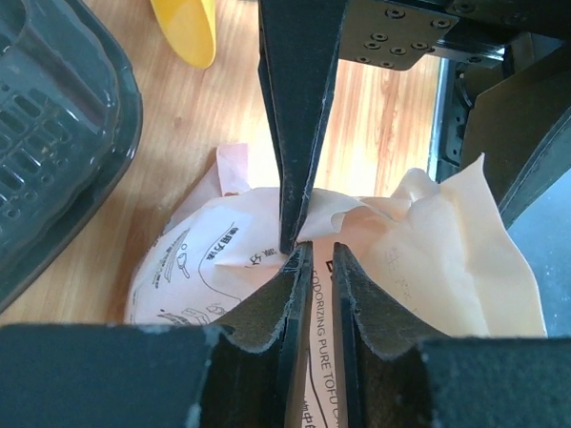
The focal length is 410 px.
Splitting the image down the middle and listing items per half, on which half's list, left or right, does the yellow plastic scoop at x=181, y=9 appear? Answer: Left
Would a sideways shift to the camera's right take the gripper away from or toward the yellow plastic scoop at x=181, y=9? Answer: Away from
